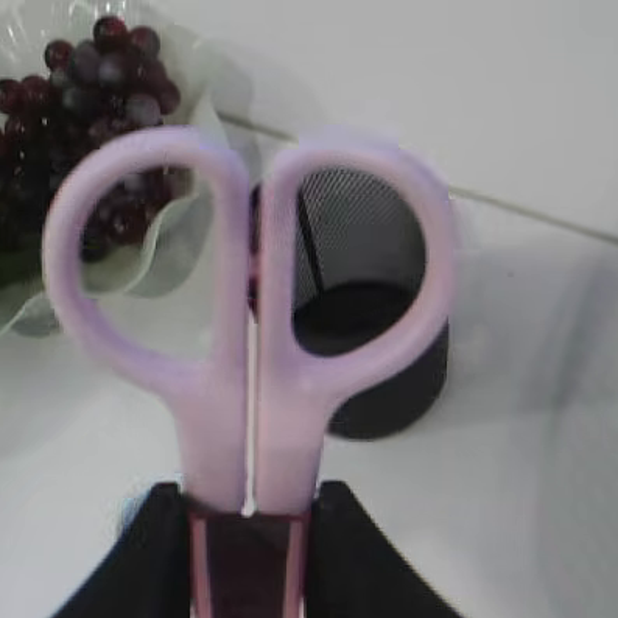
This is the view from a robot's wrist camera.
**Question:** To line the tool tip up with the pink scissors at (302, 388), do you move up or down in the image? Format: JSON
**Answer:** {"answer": "up"}

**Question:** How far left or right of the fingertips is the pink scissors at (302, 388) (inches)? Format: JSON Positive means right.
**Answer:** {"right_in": 0.3}

